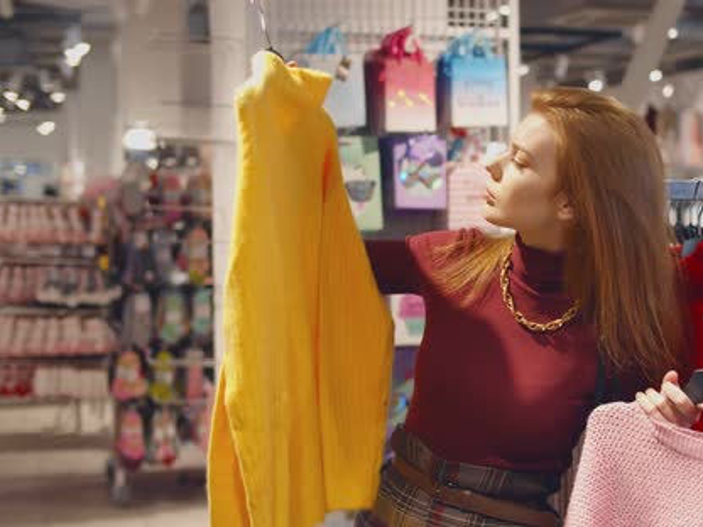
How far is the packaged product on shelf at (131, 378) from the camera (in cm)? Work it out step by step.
Edge pixels: (129, 349), (128, 400)
Physical size ≈ 22.1 cm
Size in the image = √((129 - 128)² + (400 - 349)²) = 51 px
Focal length ≈ 1150 px
Distance from the camera = focal length · physical size / size in the image = 1150 · 22.1 / 51 = 498.3 cm
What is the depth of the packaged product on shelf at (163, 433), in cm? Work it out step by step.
Edge pixels: (167, 408), (161, 465)
Physical size ≈ 25.4 cm
Size in the image = √((167 - 161)² + (465 - 408)²) = 57 px
Distance from the camera = focal length · physical size / size in the image = 1150 · 25.4 / 57 = 512.5 cm
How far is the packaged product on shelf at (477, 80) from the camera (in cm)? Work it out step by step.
Edge pixels: (471, 32), (471, 128)
Physical size ≈ 34.0 cm
Size in the image = 128 - 32 = 96 px
Distance from the camera = focal length · physical size / size in the image = 1150 · 34.0 / 96 = 407.3 cm
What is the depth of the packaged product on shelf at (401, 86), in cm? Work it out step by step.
Edge pixels: (402, 27), (405, 132)
Physical size ≈ 36.9 cm
Size in the image = √((405 - 402)² + (132 - 27)²) = 105 px
Distance from the camera = focal length · physical size / size in the image = 1150 · 36.9 / 105 = 404.1 cm
